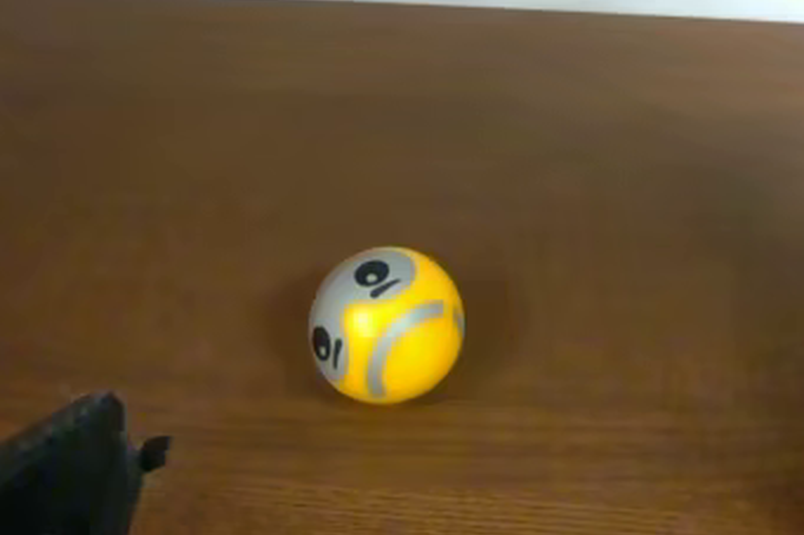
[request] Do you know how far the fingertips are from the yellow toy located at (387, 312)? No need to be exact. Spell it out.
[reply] Eighteen centimetres
